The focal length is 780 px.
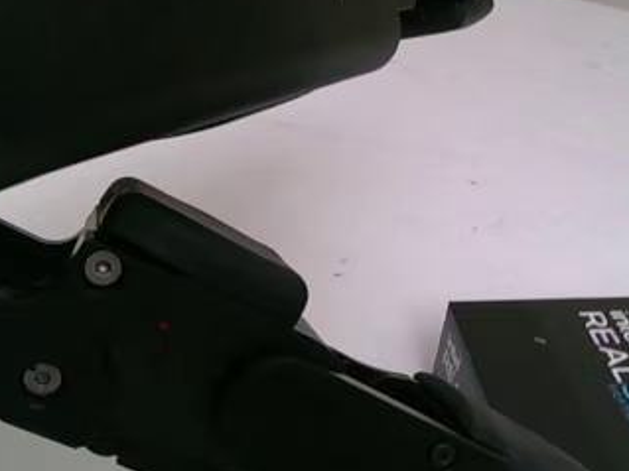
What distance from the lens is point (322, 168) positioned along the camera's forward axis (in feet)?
1.178

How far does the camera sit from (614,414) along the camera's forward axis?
20.2 cm

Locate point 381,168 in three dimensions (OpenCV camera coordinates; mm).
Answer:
(31, -32, 363)

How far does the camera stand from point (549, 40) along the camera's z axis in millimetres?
483

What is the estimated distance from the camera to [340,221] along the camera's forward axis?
33.0cm

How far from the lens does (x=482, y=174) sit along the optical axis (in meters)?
0.364

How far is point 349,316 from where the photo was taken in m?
0.288

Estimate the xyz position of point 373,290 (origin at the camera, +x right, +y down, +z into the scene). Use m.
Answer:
(0.023, 0.021, 0.299)

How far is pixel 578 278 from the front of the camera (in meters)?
0.311

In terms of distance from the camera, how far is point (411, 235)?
32.6cm

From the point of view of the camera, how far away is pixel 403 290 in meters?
0.301
